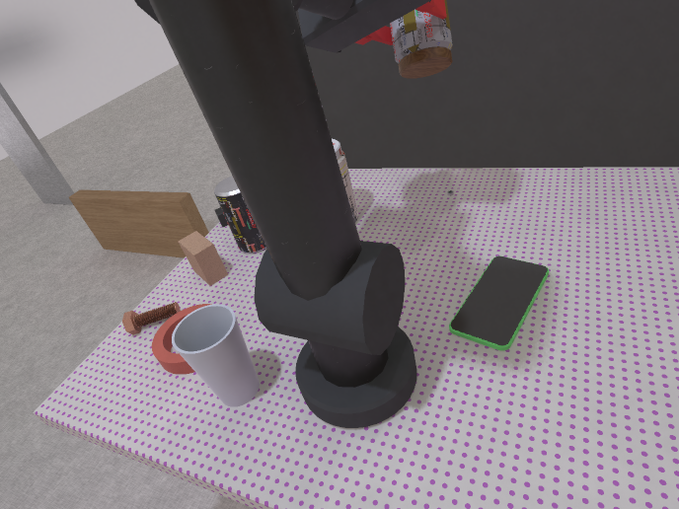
Query: How far would I have to move to get from the cup seen at [222, 357] to the phone seen at [499, 302] in a straight line?
Result: 33.5 centimetres
Query: The box seen at [203, 257] further away than the cup seen at [222, 357]? Yes or no?
Result: yes
Query: What's the distance to the phone seen at [499, 302] from the camera position?
Result: 54.4 centimetres
